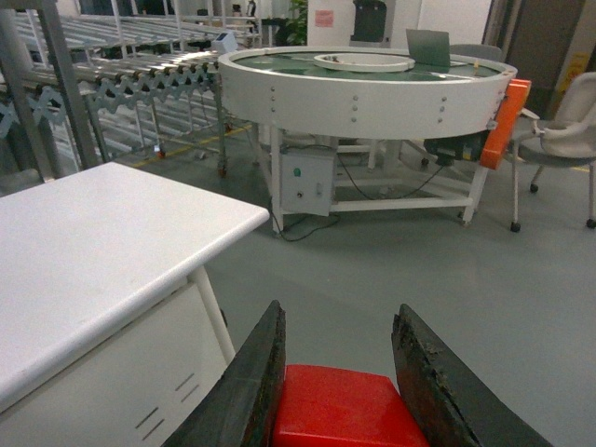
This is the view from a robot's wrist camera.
What is the Euclidean distance between the white table at column 94, row 242 and the red block at column 340, row 410, in mm? Answer: 642 mm
I want to know how far the office chair at column 568, row 140 is from the camera. I need it in mm. Answer: 1944 mm
In terms of depth, which comes first from the camera: the red block at column 340, row 410 or the white table at column 94, row 242? Answer: the red block
What's the depth to the spot at pixel column 278, row 87, in mm? Answer: 1644 mm
